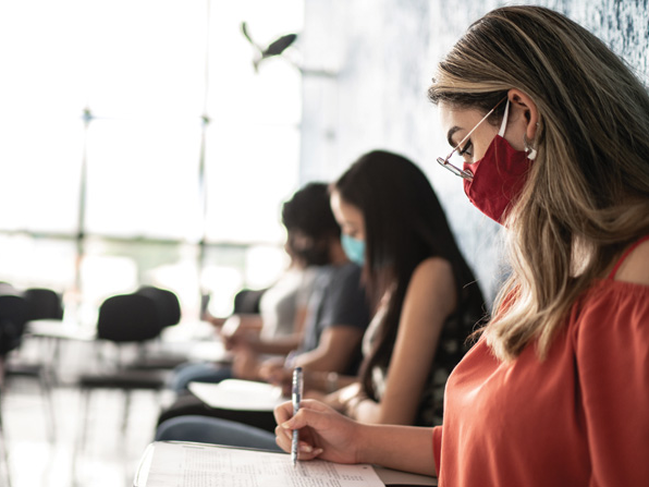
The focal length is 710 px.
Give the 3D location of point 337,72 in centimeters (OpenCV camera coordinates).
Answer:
(10, -137, 571)

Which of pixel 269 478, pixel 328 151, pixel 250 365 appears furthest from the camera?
pixel 328 151

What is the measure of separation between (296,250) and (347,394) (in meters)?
1.30

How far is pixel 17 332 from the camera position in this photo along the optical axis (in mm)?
3611

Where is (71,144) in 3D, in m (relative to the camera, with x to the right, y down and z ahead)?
(-2.42, -0.95, 6.79)

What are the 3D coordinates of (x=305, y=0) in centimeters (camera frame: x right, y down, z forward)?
(-20, -254, 748)

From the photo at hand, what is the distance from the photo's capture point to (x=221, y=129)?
22.9 feet

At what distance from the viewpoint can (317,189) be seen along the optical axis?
316 centimetres

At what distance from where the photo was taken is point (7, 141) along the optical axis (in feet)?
22.1

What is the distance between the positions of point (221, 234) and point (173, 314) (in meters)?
1.36

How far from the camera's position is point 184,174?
6879 mm

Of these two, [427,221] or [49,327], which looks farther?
[49,327]

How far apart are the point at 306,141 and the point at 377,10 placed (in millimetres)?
3053

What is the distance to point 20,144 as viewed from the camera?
22.1 feet

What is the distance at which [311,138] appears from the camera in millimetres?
6577

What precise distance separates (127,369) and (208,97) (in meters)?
3.07

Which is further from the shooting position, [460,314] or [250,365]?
[250,365]

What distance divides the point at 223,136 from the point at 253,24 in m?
1.21

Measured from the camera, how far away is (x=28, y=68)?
22.3 ft

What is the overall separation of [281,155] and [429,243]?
5.47 meters

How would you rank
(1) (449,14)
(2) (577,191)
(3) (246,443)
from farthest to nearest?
1. (1) (449,14)
2. (3) (246,443)
3. (2) (577,191)

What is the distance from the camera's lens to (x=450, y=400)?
1010 millimetres
